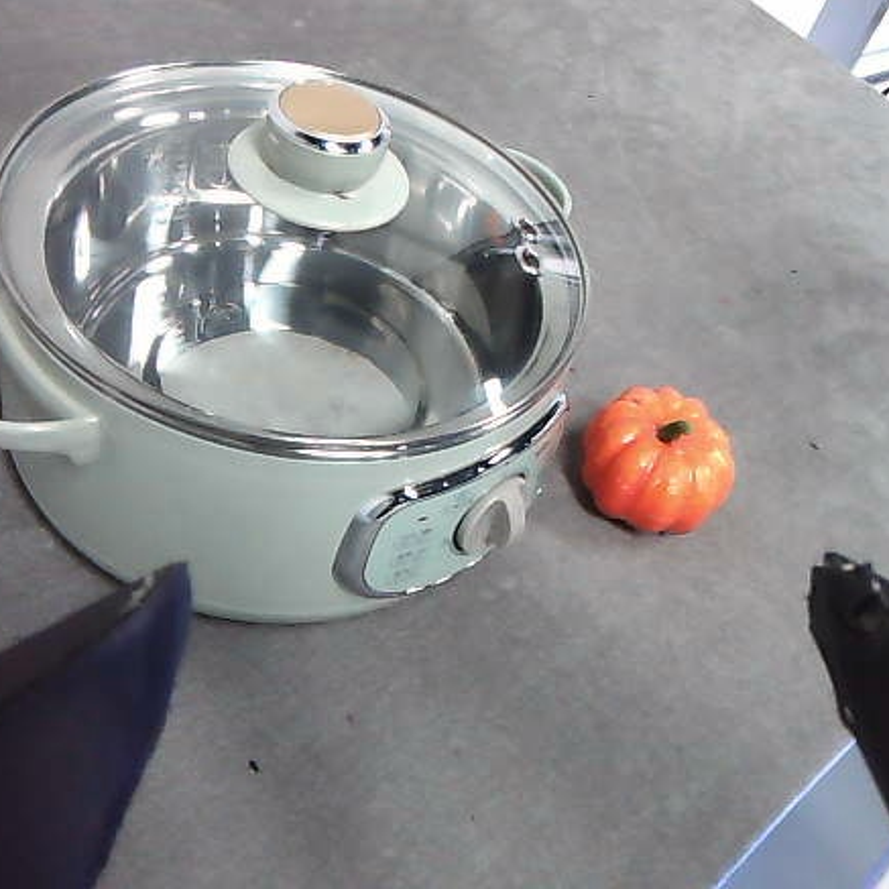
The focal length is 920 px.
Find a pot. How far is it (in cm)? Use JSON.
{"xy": [283, 308], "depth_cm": 51.7}
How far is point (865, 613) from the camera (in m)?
0.116
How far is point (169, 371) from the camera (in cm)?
48.4
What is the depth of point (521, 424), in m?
0.369
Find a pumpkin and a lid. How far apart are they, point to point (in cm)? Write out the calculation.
Pumpkin: at (660, 460), depth: about 48.1 cm
Lid: at (180, 202), depth: about 44.5 cm
Offset across the image: about 26.9 cm
Depth offset = 48.1 - 44.5 = 3.6 cm
Total distance = sqrt(offset across the image^2 + depth offset^2) = sqrt(26.9^2 + 3.6^2) = 27.1 cm
